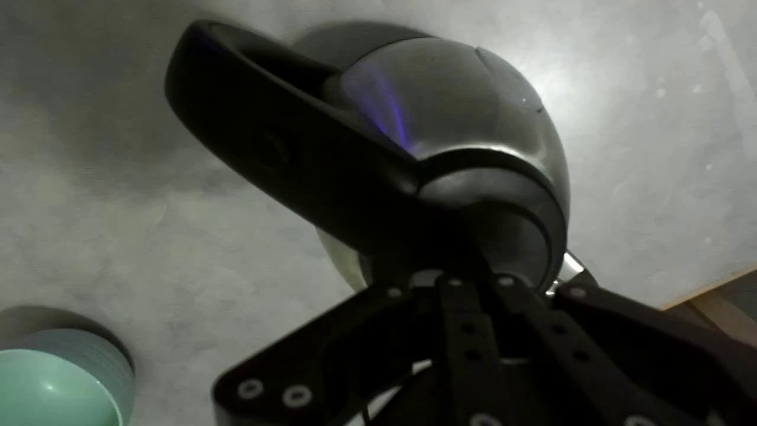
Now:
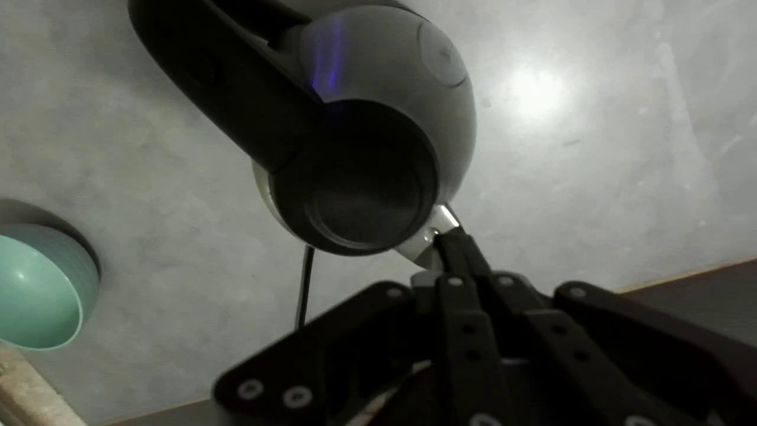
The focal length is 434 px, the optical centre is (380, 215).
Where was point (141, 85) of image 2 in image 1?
[151, 160]
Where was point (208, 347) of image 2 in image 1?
out of view
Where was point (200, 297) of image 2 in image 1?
hidden
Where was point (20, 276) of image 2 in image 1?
[48, 387]
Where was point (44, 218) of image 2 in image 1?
[65, 319]
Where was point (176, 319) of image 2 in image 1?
hidden
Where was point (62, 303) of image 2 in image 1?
[97, 408]
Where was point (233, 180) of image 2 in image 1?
[263, 242]
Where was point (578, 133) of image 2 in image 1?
[631, 125]
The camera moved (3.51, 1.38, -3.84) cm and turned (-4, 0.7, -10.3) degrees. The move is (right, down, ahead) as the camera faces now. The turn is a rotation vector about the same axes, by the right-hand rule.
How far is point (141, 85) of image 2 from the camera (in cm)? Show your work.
In image 1: (151, 160)
Lens distortion: small
Corrected for the turn = (151, 160) rotated by (4, -0.7, 10.3) degrees = (157, 87)
Parallax in x = 157 - 141 = 16 px
Pixels from centre = 157 - 380 = -223 px
Depth = (focal length * move right - pixels from centre * move ahead) / parallax = (434 * 3.51 - (-223) * (-3.84)) / 16 = (1523.34 - 856.32) / 16 = 667.02 / 16 = 41.7 cm
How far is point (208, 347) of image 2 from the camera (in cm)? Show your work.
In image 1: out of view, so can't triangulate
Depth: about 55.6 cm
